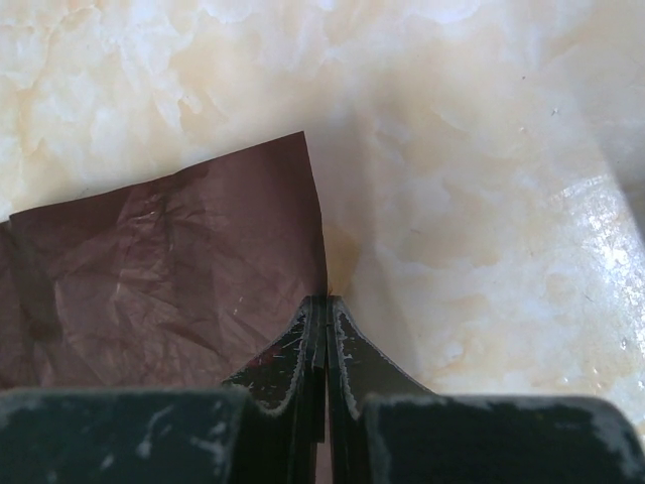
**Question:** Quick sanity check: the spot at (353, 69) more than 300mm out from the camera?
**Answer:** No.

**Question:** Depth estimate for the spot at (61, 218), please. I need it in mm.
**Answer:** About 214mm from the camera.

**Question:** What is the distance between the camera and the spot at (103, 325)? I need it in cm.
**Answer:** It's roughly 21.0cm from the lens.

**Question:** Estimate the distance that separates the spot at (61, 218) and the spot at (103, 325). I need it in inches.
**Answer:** It comes to 2.2in.

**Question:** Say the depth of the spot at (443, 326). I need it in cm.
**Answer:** 15.4cm, roughly.

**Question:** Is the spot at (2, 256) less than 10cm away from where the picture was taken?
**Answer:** No.

